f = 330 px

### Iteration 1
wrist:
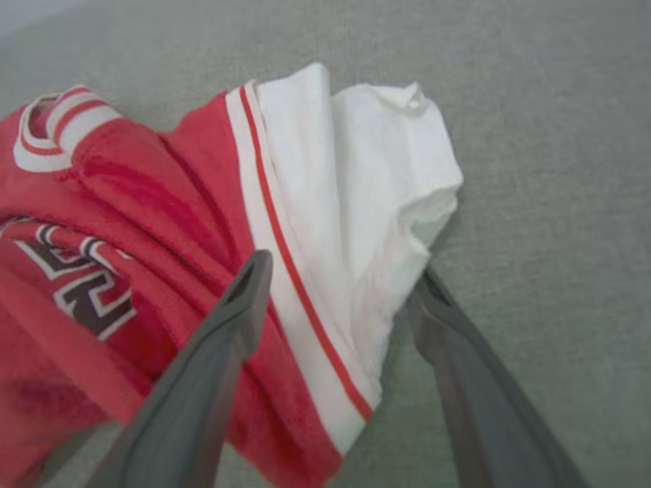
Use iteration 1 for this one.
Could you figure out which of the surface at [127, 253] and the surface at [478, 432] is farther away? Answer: the surface at [127, 253]

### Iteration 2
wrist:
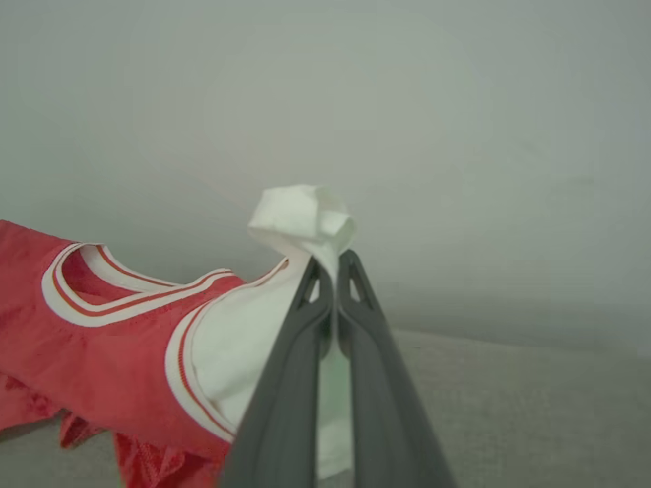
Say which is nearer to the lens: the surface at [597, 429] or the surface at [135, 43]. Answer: the surface at [597, 429]
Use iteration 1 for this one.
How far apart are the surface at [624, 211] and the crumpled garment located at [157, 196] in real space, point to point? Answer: approximately 187 mm
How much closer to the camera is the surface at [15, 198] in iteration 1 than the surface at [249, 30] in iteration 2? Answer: 101 mm
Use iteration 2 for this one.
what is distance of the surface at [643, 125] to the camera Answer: approximately 241 mm
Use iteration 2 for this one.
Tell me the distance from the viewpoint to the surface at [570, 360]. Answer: approximately 228 mm
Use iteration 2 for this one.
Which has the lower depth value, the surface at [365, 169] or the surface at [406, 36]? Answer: the surface at [406, 36]
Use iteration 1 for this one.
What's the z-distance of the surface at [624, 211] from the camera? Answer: approximately 121 mm
